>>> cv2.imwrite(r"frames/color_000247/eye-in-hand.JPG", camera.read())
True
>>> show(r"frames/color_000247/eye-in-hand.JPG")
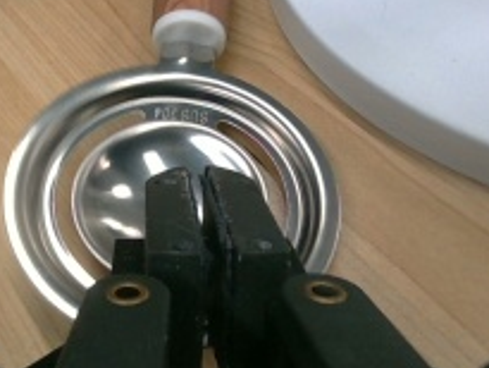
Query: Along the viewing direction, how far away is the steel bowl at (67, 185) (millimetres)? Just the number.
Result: 105
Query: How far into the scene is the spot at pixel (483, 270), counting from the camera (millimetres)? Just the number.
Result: 113
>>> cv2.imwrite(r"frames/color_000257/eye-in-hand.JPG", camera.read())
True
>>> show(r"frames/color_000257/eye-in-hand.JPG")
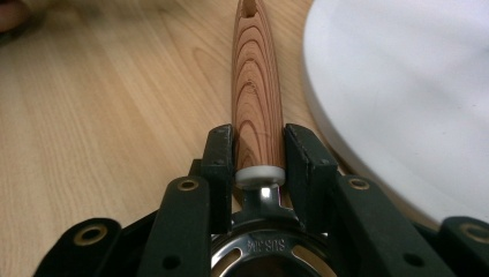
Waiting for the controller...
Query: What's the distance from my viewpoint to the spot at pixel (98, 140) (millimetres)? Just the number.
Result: 126
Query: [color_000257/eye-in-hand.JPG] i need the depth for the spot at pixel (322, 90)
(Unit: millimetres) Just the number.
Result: 114
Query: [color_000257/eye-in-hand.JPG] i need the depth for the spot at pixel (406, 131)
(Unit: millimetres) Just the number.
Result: 103
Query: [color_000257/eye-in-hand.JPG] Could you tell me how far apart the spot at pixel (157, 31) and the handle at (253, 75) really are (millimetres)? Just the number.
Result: 98
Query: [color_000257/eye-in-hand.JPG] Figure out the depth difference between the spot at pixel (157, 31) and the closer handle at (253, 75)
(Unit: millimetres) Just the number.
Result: 64
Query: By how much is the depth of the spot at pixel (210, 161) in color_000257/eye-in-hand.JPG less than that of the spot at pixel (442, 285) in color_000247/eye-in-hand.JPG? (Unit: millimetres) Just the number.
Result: 38
